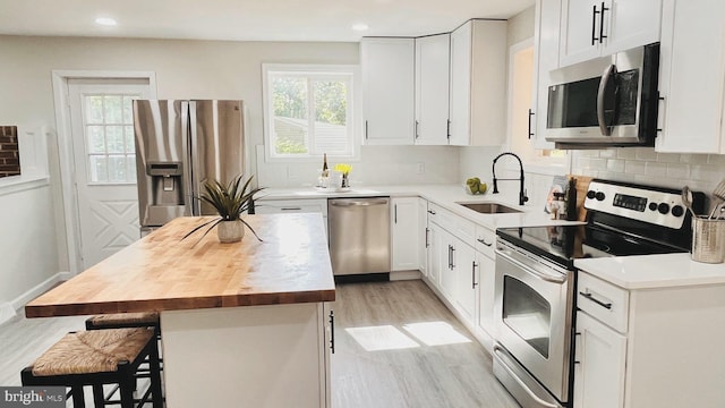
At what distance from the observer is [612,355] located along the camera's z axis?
186cm

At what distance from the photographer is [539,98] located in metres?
3.04

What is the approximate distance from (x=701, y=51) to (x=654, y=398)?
132 cm

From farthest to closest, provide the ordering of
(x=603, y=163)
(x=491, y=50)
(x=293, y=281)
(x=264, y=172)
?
(x=264, y=172)
(x=491, y=50)
(x=603, y=163)
(x=293, y=281)

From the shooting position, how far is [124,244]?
5.09 meters

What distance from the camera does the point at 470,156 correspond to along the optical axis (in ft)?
16.4

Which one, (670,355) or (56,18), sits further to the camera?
(56,18)

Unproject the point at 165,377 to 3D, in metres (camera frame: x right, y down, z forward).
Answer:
(-0.69, 0.61, 1.71)

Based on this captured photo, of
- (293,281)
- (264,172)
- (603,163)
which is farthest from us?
(264,172)

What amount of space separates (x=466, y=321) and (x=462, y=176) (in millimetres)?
2122

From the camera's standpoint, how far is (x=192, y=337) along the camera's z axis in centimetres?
170

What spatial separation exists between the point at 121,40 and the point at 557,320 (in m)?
4.70

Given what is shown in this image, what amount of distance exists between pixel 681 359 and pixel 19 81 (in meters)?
5.68

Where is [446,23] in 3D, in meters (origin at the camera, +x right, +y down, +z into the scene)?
(0.74, -1.58, 4.27)

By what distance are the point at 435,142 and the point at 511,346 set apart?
8.38 ft

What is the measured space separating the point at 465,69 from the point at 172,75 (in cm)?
288

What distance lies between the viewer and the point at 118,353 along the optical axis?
1.81 meters

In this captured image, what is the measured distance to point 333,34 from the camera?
470 centimetres

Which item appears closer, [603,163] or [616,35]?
[616,35]

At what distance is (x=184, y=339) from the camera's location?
1.69m

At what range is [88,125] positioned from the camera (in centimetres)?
494

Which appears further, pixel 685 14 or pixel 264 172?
pixel 264 172

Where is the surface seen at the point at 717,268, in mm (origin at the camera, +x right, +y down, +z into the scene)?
(1368, 247, 1879)
